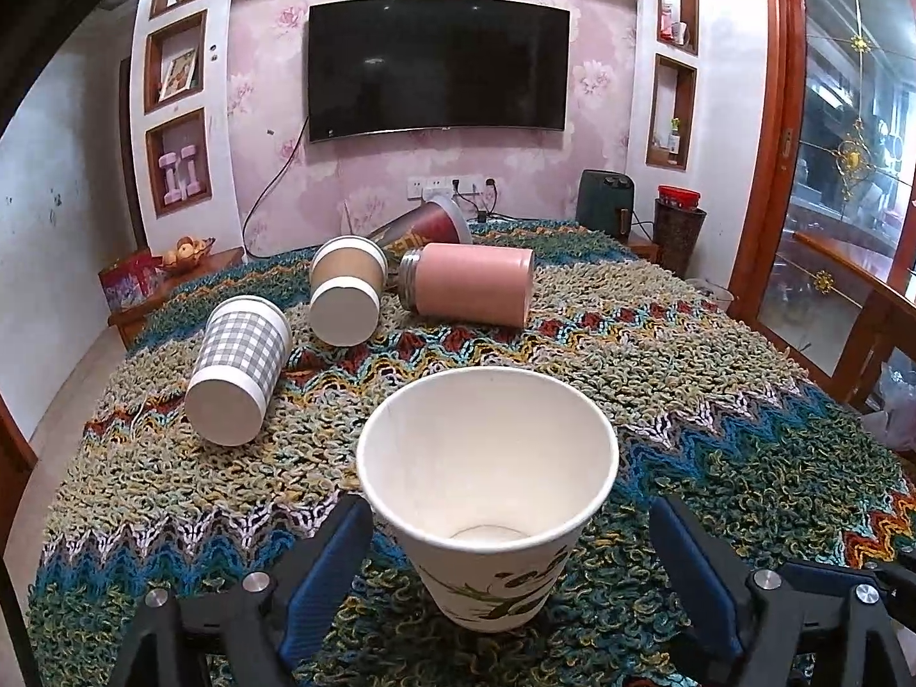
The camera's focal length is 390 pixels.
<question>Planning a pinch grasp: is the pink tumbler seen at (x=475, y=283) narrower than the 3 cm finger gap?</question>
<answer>No</answer>
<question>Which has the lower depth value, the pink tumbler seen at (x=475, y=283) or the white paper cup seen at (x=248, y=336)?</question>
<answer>The white paper cup</answer>
